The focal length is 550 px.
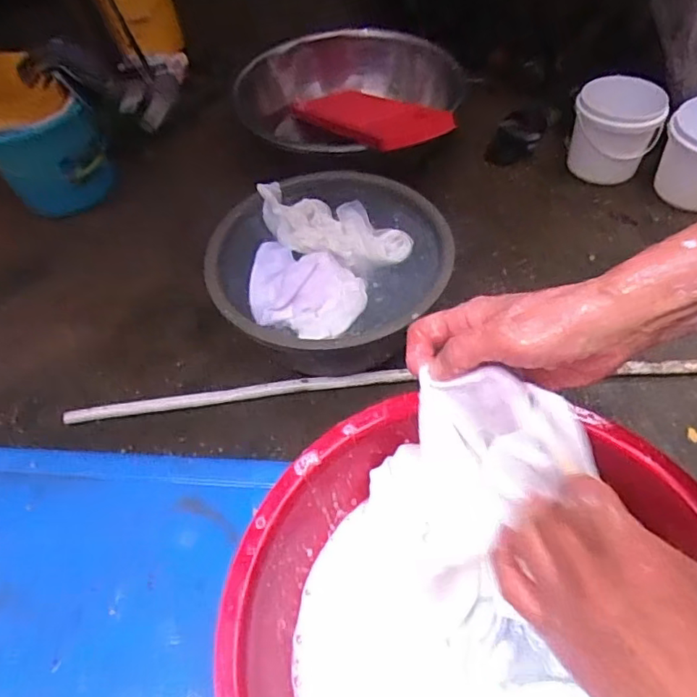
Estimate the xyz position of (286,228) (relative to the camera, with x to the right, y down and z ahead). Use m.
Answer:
(-0.134, -0.259, 1.189)

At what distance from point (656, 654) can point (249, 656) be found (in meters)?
0.248

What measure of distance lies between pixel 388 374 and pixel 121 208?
0.877 metres

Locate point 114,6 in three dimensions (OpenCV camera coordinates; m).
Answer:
(-0.639, -0.934, 1.492)

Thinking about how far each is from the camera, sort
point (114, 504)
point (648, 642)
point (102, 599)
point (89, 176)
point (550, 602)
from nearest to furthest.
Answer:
point (648, 642), point (550, 602), point (102, 599), point (114, 504), point (89, 176)

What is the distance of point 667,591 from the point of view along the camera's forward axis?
0.755 ft

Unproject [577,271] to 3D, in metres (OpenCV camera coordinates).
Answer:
(0.536, -0.181, 1.294)

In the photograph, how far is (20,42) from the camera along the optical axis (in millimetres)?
1915

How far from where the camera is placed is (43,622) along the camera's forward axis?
1.554 feet

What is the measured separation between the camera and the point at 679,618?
0.746 ft

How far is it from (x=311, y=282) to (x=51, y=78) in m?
0.792

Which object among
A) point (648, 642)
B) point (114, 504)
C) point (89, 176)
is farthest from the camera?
point (89, 176)

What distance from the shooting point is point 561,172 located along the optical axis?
4.872 feet

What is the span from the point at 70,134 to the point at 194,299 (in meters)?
0.509

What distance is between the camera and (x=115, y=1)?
150.9 cm

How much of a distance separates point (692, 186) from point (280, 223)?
37.27 inches

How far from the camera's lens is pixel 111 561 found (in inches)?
19.54

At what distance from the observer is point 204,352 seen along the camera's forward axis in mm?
1179

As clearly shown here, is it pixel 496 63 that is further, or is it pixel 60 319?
pixel 496 63

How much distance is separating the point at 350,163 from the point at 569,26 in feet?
2.309

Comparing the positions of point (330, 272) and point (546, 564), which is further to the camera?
point (330, 272)

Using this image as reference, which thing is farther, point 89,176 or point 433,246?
point 89,176

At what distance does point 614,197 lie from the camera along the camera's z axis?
136.1 cm
